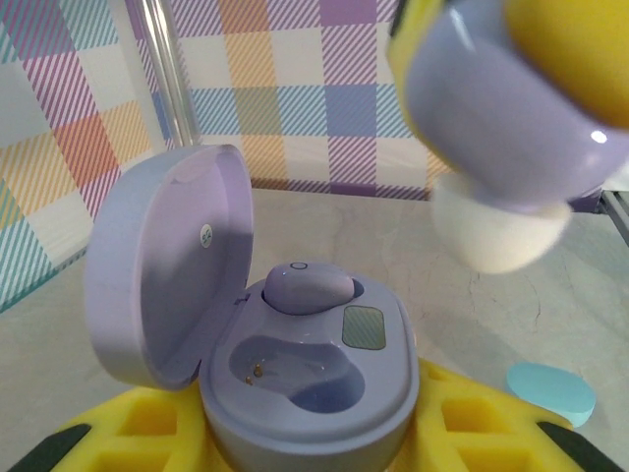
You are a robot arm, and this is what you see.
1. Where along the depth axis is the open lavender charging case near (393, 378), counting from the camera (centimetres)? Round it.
6 centimetres.
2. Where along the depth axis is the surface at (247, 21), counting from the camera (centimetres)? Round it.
64 centimetres.
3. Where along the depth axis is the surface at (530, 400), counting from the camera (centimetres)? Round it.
28 centimetres.
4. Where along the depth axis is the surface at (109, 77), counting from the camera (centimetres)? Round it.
61 centimetres.
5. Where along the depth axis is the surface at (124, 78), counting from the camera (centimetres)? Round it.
64 centimetres.
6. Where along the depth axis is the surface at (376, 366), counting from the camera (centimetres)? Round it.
7 centimetres.
